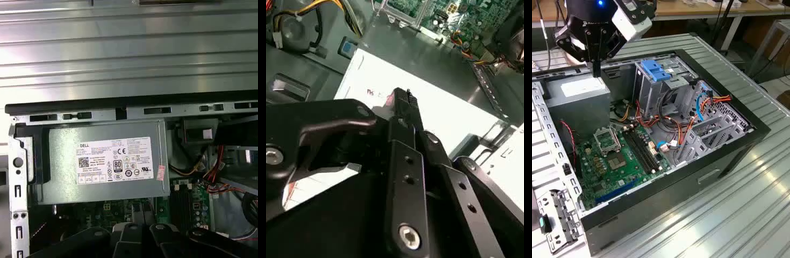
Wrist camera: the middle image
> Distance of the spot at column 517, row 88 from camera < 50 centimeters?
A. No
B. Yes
B. Yes
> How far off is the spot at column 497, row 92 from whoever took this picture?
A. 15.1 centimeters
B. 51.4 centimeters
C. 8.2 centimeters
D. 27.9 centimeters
D. 27.9 centimeters
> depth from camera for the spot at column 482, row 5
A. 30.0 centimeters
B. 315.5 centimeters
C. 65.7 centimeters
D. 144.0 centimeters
A. 30.0 centimeters
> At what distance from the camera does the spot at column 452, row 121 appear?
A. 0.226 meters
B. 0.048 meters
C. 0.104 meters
A. 0.226 meters
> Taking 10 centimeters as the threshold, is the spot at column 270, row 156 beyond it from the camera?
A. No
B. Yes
A. No
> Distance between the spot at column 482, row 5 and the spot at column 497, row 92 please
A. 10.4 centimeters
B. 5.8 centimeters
A. 10.4 centimeters
